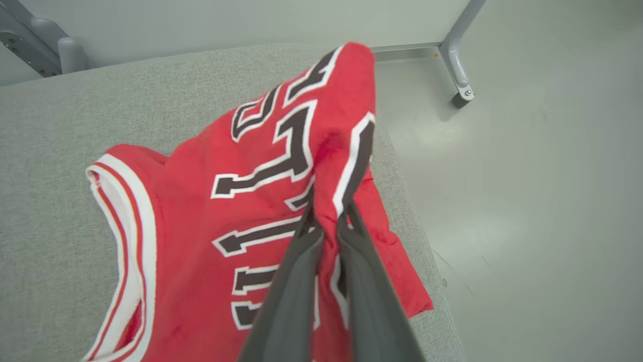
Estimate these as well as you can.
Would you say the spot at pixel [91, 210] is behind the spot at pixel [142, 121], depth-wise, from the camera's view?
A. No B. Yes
A.
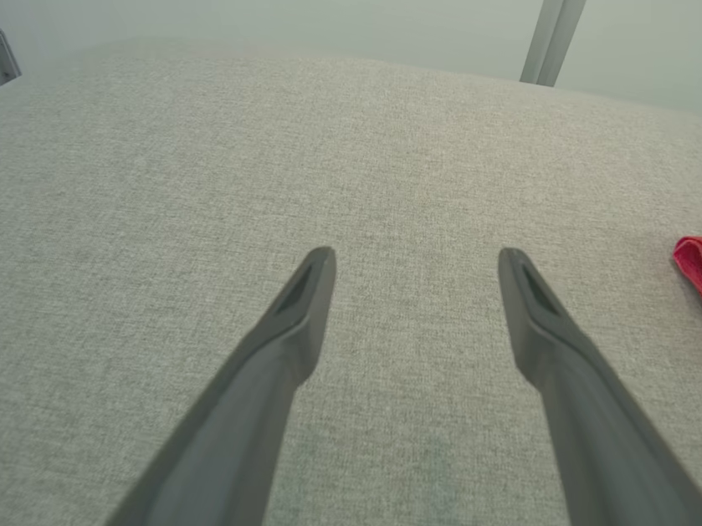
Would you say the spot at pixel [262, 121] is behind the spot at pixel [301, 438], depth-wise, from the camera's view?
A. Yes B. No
A.
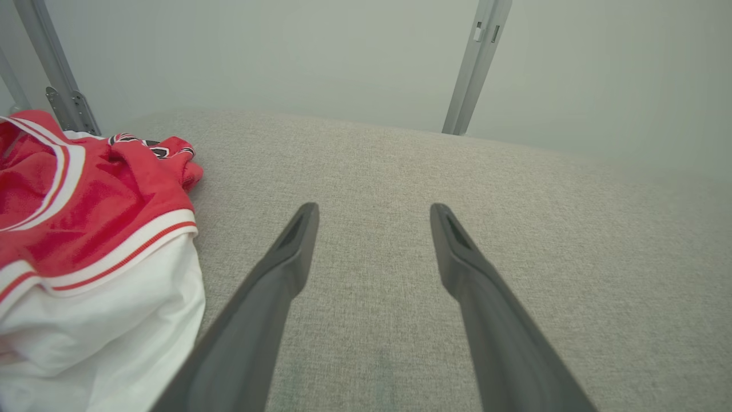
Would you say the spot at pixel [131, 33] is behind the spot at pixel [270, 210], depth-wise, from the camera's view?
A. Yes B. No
A.
